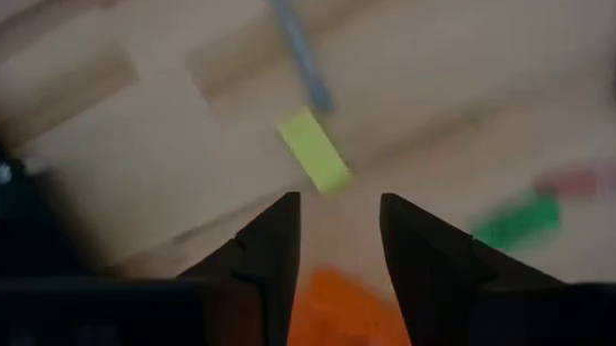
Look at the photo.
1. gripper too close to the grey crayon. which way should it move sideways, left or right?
Right.
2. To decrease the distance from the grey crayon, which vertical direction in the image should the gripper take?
Up.
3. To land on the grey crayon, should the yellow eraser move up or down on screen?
Up.
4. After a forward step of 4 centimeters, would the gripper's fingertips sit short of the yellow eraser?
Yes.
